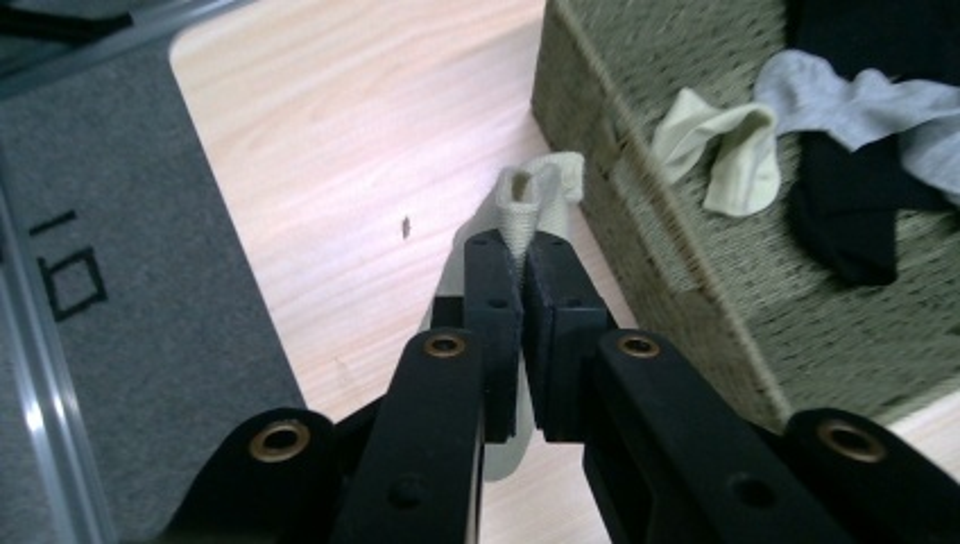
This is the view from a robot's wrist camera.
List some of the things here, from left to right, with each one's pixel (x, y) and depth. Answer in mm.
woven storage basket: [770, 327]; 335 mm
black sock: [843, 207]; 332 mm

